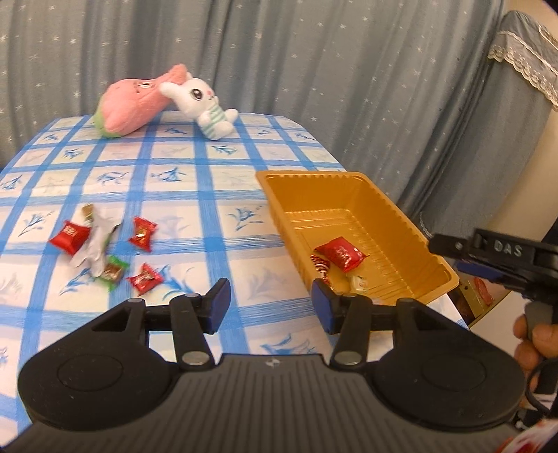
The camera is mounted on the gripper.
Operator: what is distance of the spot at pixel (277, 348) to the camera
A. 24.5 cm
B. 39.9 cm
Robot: A
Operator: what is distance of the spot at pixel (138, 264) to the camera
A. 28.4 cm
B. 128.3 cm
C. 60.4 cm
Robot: A
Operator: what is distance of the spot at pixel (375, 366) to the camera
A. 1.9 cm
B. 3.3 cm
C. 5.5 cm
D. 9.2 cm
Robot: C
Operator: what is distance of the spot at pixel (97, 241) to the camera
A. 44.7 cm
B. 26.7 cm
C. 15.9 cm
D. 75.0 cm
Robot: B
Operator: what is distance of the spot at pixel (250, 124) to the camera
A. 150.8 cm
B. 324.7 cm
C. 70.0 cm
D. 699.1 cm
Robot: C
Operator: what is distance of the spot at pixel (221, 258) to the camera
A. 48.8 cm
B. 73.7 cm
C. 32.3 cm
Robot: C
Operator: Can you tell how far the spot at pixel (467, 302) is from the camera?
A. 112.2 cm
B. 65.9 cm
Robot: A
